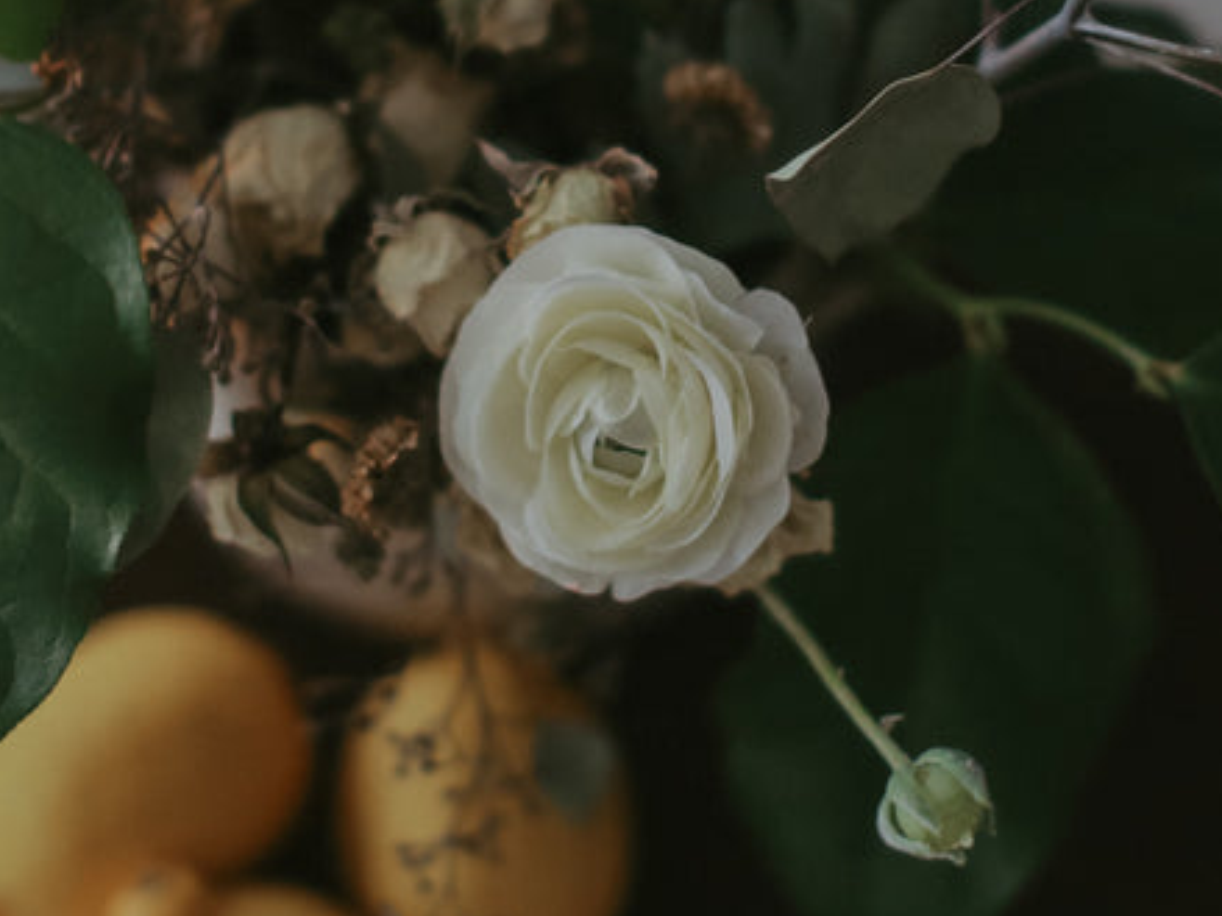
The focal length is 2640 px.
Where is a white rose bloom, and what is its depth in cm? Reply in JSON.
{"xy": [630, 410], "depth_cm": 34.6}
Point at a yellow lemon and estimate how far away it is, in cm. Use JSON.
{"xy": [118, 780], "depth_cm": 48.6}
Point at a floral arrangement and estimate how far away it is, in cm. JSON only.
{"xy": [482, 84], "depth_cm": 42.1}
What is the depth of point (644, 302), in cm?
34.5
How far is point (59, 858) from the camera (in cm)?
48.3
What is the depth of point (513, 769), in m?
0.490
